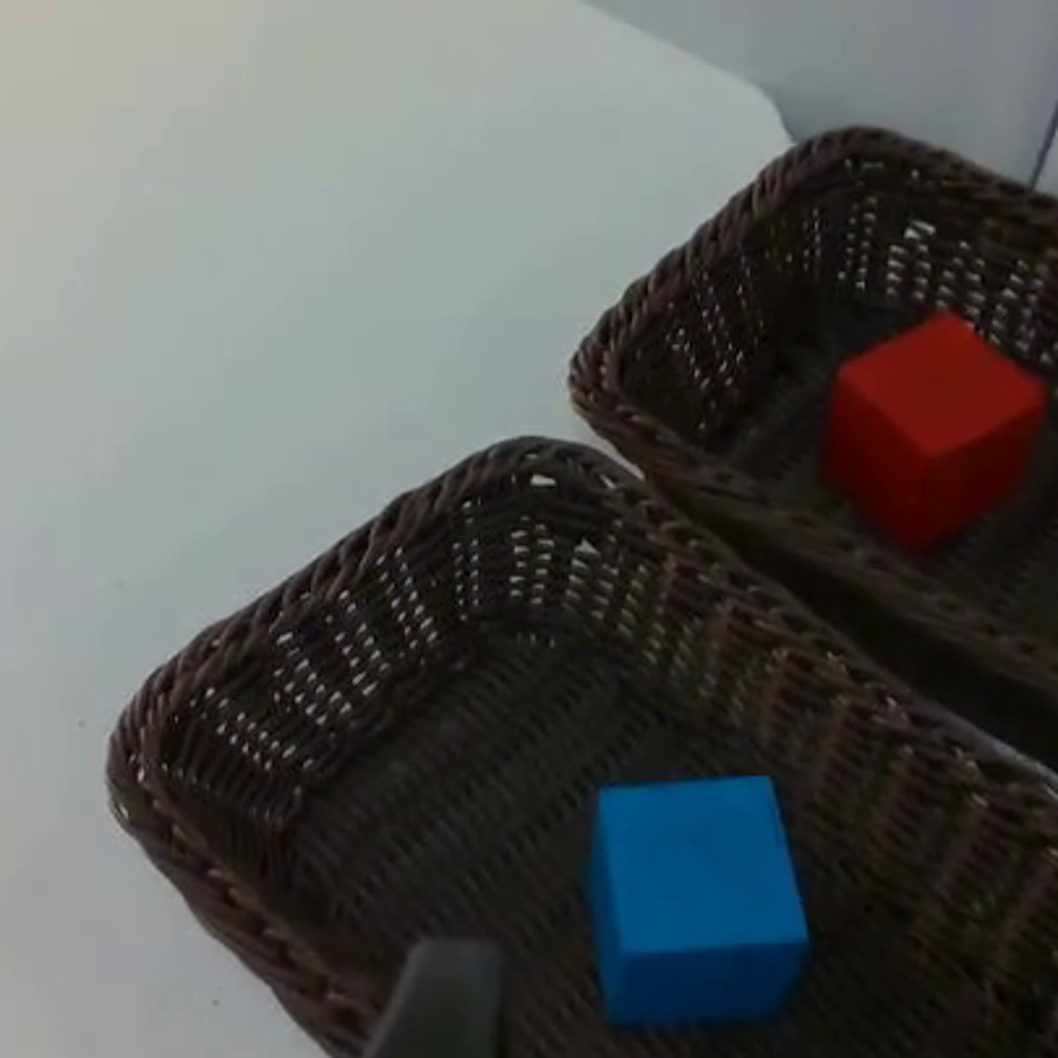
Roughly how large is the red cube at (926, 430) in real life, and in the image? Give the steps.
Real span ~ 6.6 cm
Edges: (857, 505), (998, 355)
Span in pixels = sqrt((998 - 857)**2 + (505 - 355)**2) = 206 px
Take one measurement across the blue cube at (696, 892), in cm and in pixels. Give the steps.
Real span ~ 7.0 cm
Edges: (685, 781), (710, 1025)
Span in pixels = sqrt((710 - 685)**2 + (1025 - 781)**2) = 245 px
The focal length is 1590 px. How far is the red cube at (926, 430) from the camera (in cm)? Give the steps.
Distance = focal length * real span / span in pixels = 1590 * 6.6 / 206 = 50.9 cm
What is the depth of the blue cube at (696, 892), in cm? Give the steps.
Distance = focal length * real span / span in pixels = 1590 * 7.0 / 245 = 45.4 cm
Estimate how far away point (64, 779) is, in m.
0.515
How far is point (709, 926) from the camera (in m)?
0.413
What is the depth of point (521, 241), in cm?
67.6
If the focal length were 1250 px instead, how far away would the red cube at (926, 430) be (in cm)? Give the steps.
Distance = focal length * real span / span in pixels = 1250 * 6.6 / 206 = 40.0 cm
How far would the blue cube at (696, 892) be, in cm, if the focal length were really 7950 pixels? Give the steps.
Distance = focal length * real span / span in pixels = 7950 * 7.0 / 245 = 227.1 cm
